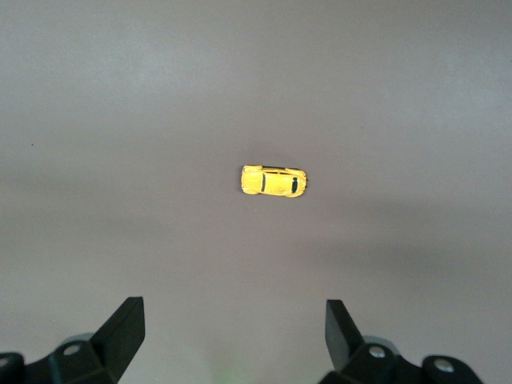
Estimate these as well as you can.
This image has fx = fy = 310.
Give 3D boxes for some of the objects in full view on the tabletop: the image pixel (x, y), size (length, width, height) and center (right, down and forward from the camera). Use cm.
1. yellow toy car: [289, 182], [10.5, 4.5, 3.6], [2.9, -1.9, 50.5] cm

